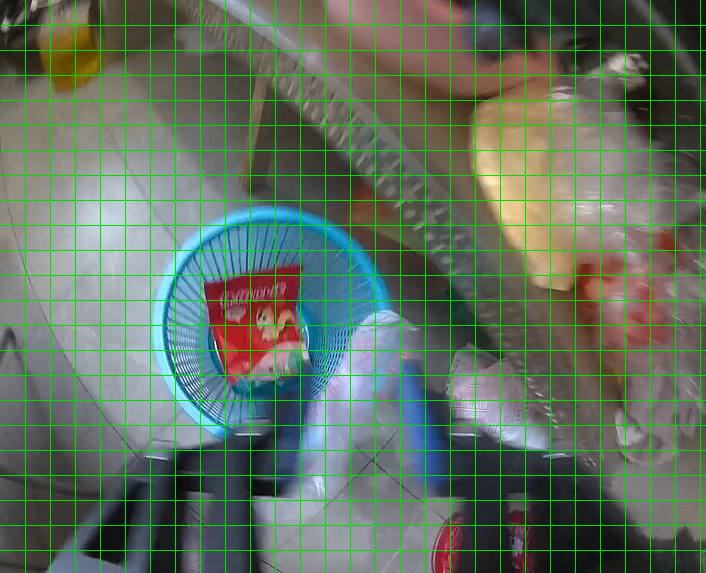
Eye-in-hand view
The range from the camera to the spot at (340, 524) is 0.45 m.
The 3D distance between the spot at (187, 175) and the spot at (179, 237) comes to 0.13 m.
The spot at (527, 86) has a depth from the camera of 0.21 m.
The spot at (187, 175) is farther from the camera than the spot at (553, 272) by 0.27 m.
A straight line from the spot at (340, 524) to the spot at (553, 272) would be 0.55 m long.
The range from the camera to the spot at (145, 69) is 0.50 m.
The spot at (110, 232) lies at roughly 0.42 m from the camera.
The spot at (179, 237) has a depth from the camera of 0.47 m.
